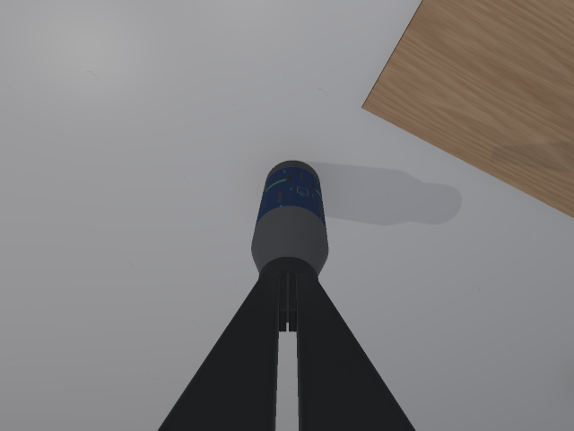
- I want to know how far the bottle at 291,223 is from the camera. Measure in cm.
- 18.1 cm
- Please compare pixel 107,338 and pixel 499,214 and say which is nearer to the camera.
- pixel 499,214
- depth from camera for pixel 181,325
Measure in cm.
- 35.3 cm
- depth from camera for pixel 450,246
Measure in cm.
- 29.7 cm
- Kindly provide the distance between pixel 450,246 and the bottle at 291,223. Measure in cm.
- 18.2 cm
